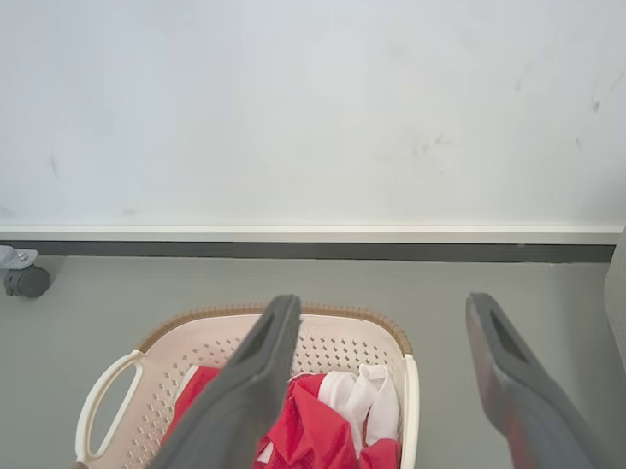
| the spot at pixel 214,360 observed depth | 20in |
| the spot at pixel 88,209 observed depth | 30in |
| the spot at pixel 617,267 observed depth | 15in |
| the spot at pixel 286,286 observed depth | 26in |
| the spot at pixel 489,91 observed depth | 18in |
